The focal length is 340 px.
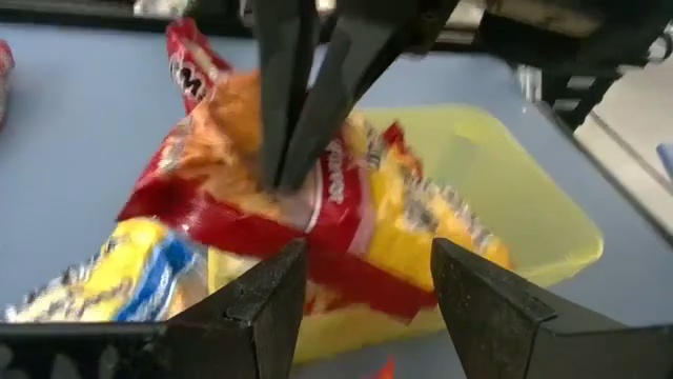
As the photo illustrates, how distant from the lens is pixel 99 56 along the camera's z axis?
331 mm

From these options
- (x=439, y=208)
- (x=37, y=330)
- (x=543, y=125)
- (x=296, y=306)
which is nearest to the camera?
(x=37, y=330)

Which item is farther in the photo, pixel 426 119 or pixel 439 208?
pixel 426 119

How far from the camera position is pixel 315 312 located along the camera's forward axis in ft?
0.409

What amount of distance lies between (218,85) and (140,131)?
19.1 centimetres

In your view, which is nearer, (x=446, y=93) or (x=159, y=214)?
(x=159, y=214)

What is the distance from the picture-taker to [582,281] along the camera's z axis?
228mm

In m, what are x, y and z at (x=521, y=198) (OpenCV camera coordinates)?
(0.112, 0.004, 0.209)

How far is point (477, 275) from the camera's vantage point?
0.253 ft

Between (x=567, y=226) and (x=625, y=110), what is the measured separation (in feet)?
8.122

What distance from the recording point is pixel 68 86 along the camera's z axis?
29.2 centimetres

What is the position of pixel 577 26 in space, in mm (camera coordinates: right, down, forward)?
(80, -55, 113)

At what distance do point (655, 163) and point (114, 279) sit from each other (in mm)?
2261

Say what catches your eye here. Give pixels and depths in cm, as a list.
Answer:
- blue-and-yellow packet [100, 279]: 14.9 cm

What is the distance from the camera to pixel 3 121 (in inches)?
9.95

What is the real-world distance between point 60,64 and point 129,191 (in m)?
0.188

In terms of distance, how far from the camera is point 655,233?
27.2 cm

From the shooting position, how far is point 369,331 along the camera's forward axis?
0.160 metres
